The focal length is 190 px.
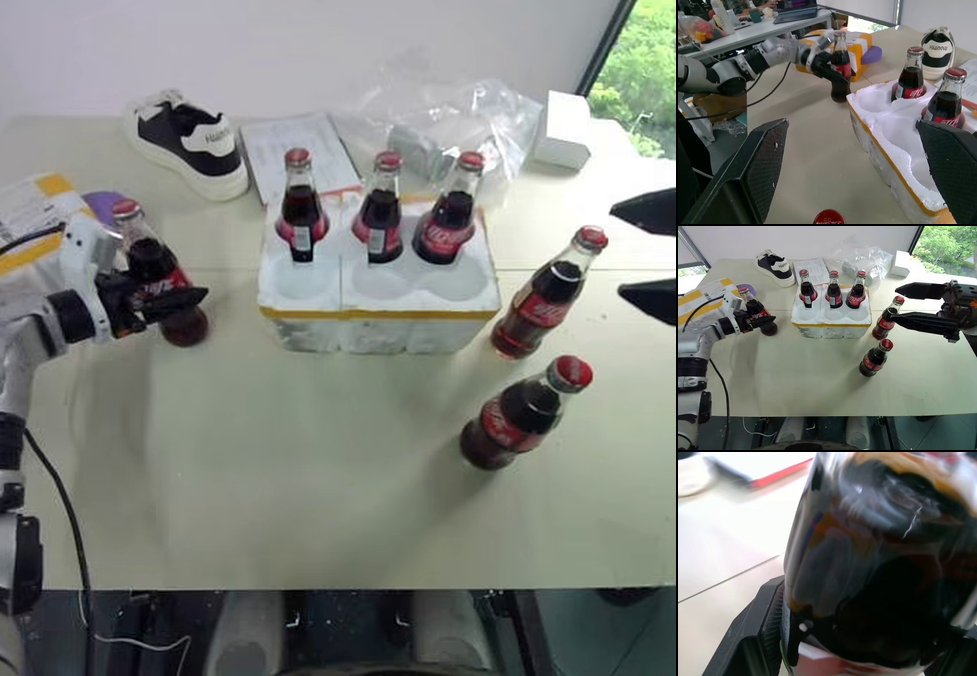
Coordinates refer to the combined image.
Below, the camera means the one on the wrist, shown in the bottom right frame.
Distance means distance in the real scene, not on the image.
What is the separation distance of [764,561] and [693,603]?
6.7 cm

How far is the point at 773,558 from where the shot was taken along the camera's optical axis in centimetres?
18.9

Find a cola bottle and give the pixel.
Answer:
(880, 573)

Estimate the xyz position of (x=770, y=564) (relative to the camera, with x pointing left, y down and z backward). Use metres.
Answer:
(0.056, 0.001, -0.184)

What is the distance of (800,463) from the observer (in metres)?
0.260

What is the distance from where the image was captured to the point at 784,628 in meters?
0.063

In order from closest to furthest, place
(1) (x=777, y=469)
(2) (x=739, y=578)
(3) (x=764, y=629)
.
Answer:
(3) (x=764, y=629) → (2) (x=739, y=578) → (1) (x=777, y=469)

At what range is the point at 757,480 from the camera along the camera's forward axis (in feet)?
0.787

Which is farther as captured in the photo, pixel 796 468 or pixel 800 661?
pixel 796 468

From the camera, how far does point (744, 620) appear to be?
0.063m

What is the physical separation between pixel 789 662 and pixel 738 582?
0.121m

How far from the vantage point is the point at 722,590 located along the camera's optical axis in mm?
159

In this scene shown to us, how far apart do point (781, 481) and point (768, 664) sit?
0.837 feet

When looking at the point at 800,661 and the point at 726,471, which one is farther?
the point at 726,471

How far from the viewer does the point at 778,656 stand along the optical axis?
0.222 feet

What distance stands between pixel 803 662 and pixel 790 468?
0.257 m

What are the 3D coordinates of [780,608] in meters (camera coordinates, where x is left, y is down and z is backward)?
(0.017, 0.016, -0.068)

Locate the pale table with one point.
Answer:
(727, 555)

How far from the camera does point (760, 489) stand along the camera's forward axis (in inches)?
9.77
